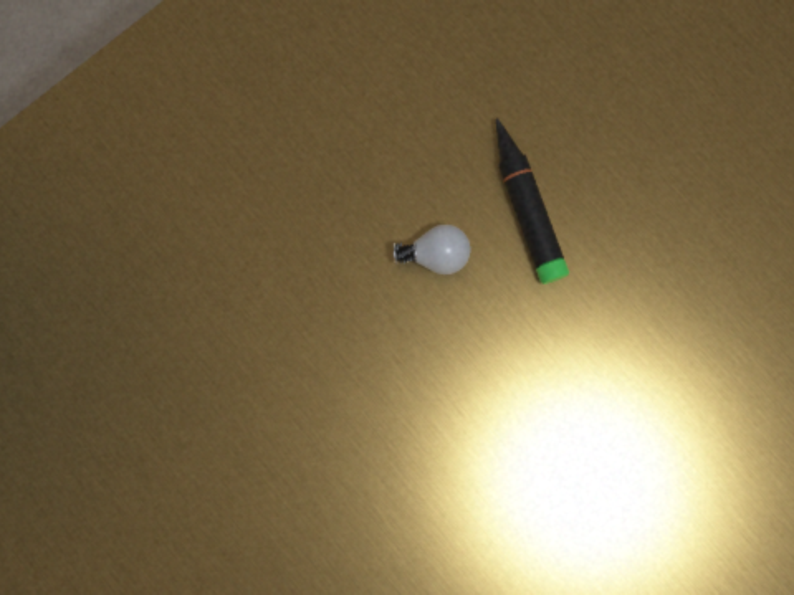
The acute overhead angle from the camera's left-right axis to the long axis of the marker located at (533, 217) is 71°.
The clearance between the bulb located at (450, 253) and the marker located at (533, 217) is 30 millimetres.
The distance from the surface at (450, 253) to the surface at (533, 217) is 51 millimetres.
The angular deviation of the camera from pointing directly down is 8°.
